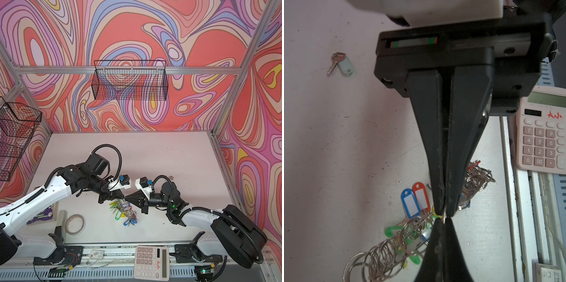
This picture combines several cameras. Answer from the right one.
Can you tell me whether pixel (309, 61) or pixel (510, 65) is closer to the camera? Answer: Pixel (510, 65).
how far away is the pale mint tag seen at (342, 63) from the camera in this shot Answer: About 13.1 in.
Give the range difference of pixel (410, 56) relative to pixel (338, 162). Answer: About -7.7 in.
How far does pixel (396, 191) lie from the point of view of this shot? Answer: About 10.9 in.
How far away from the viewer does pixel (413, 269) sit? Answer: About 9.8 in.
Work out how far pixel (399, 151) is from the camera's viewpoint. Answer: About 11.6 in.
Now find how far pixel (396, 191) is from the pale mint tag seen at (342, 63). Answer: About 10.1 in.
